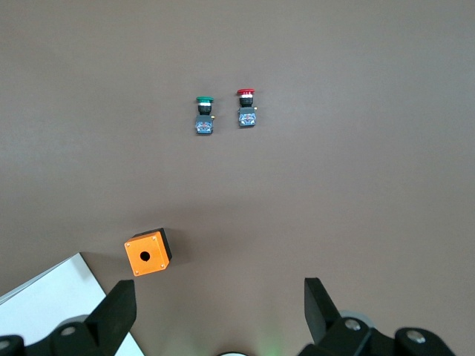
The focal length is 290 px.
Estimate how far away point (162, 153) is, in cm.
65.5
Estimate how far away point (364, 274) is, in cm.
68.5
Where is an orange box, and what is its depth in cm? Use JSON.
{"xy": [149, 254], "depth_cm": 62.5}
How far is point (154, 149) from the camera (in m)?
0.654
